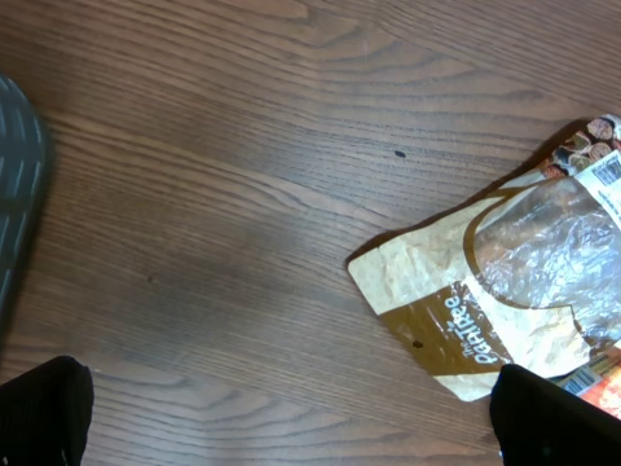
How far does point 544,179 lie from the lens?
303mm

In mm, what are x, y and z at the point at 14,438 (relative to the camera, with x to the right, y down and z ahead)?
(-52, 36, 70)

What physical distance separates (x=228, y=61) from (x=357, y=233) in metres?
0.15

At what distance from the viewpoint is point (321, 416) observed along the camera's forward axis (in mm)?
329

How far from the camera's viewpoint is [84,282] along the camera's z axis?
0.30 m

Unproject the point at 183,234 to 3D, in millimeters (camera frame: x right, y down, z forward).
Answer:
(-93, 1, 302)

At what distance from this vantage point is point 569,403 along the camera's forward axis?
0.247 feet

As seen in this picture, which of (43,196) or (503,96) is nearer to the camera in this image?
(43,196)

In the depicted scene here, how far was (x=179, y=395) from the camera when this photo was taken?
31.3cm

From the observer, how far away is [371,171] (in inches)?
12.43

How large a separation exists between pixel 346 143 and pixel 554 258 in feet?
0.53

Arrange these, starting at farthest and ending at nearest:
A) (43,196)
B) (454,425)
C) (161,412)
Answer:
(454,425)
(161,412)
(43,196)

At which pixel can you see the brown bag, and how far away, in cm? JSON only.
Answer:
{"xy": [494, 311], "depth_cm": 28.5}

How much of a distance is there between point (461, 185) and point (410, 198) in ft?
0.13

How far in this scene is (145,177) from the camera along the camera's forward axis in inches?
11.59

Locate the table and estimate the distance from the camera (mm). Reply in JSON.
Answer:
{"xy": [211, 170], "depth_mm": 300}

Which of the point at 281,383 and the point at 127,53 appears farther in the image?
the point at 281,383

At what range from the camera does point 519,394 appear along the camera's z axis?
8.7 cm

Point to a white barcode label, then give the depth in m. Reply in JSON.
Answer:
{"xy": [613, 183], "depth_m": 0.291}

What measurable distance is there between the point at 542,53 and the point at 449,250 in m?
0.17
